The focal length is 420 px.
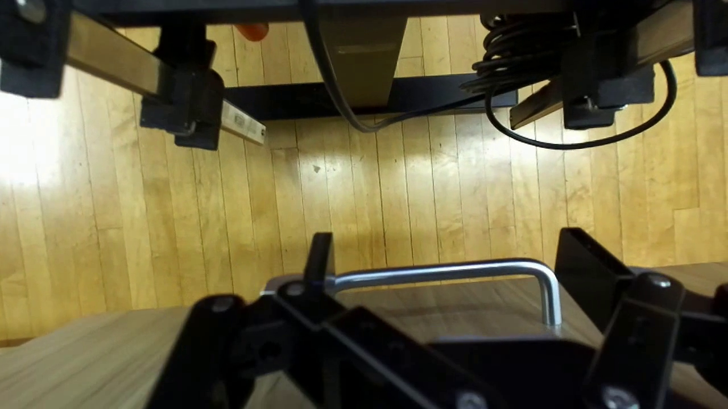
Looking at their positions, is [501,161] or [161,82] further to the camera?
[501,161]

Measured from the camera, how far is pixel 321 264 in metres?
0.13

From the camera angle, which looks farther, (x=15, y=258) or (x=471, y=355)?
(x=15, y=258)

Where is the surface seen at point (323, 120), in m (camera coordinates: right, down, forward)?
(-0.092, -0.181, 0.894)

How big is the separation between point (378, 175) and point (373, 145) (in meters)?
0.07

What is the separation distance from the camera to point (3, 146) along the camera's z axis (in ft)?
2.99

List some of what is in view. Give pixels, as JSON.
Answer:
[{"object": "drawer", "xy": [483, 307]}, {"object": "handle", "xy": [426, 274]}]

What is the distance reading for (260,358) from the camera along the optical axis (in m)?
0.12

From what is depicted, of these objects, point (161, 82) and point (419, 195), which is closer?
point (161, 82)

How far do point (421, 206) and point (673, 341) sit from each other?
808mm

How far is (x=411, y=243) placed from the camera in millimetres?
897

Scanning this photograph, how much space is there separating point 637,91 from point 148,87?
22.0 centimetres

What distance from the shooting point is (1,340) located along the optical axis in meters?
0.92

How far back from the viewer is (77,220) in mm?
909

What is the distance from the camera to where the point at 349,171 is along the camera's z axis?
35.19 inches

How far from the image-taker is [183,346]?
94 millimetres

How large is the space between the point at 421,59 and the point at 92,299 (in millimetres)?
871

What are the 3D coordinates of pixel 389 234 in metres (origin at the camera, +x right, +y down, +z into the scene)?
(0.048, 0.064, 0.895)
